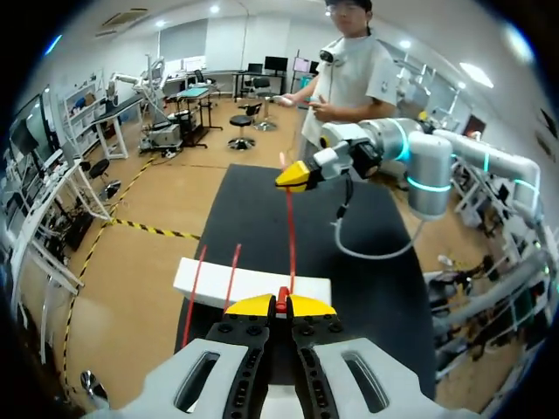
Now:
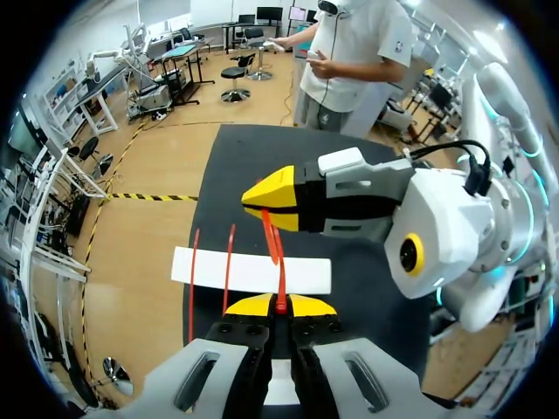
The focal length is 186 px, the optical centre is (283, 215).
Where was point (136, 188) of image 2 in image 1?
[140, 219]
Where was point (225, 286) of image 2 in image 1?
[227, 297]
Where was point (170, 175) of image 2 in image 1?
[174, 212]
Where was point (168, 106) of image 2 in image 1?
[177, 145]
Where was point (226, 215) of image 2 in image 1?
[232, 238]
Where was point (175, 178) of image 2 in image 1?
[178, 215]
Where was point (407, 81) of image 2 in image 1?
hidden
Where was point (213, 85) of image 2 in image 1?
[221, 131]
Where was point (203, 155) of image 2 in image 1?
[207, 198]
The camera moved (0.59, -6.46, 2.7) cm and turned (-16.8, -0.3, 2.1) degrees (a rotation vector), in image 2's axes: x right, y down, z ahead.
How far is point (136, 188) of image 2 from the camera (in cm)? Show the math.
Same point in image 1: (140, 219)
Lens distortion: too large to triangulate
Depth by eye ≈ 125.6 cm
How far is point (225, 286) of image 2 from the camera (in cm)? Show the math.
Same point in image 1: (227, 297)
Lens distortion: too large to triangulate
Depth by eye ≈ 27.4 cm
